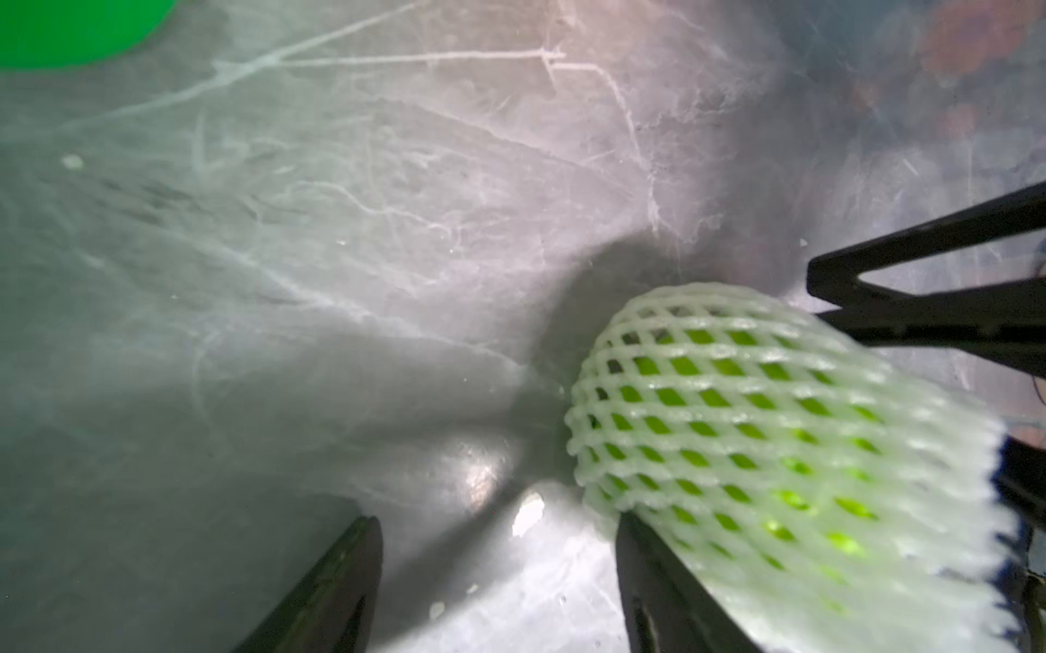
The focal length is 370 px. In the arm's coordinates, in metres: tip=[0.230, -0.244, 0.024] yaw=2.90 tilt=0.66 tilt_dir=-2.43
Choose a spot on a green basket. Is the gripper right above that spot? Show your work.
Green basket: at (85, 35)
Going straight down, the gripper lands at: (488, 515)
Error right in the picture: about -0.086 m
Error up in the picture: about 0.103 m
Picture right, in the arm's axes = (cos(yaw), sin(yaw)) = (cos(2.90), sin(2.90)) = (-0.971, 0.239)
Picture up, in the arm's axes = (-sin(yaw), cos(yaw)) = (-0.239, -0.971)
Move = error right * picture right + error up * picture up = -0.086 * (-0.971, 0.239) + 0.103 * (-0.239, -0.971) = (0.059, -0.121) m
Goal = tip + move = (0.230, -0.244) + (0.059, -0.121) = (0.289, -0.365) m
Distance to move = sqrt(0.059^2 + (-0.121)^2) = 0.135 m
Lined up (within 0.02 m)? 0.135 >= 0.02, so no
